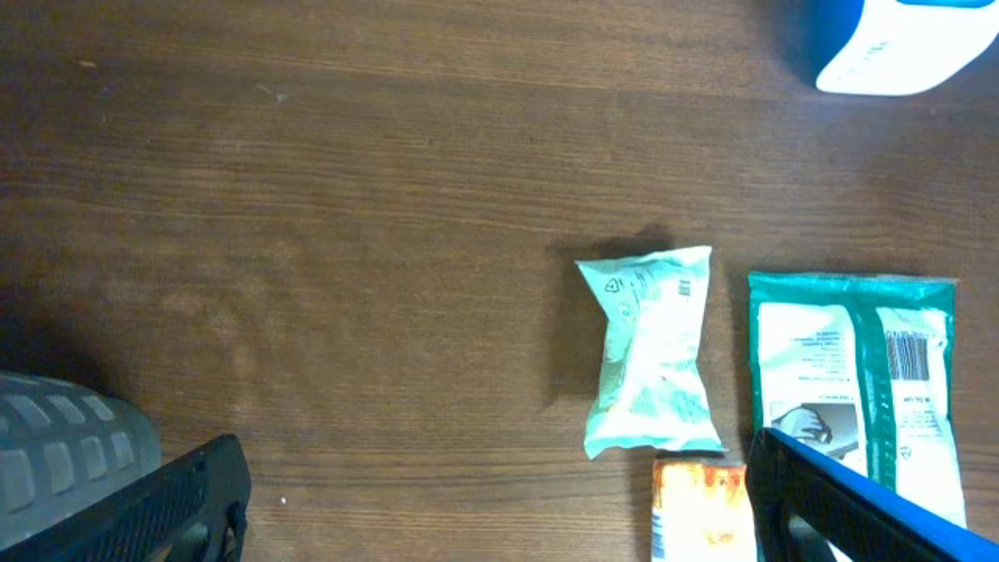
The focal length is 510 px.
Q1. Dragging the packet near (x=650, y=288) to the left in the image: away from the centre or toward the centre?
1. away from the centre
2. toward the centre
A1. 2. toward the centre

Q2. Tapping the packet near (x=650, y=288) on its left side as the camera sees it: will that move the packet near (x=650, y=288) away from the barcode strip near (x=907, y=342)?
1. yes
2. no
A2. 2. no

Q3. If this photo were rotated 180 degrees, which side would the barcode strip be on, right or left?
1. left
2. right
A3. 1. left

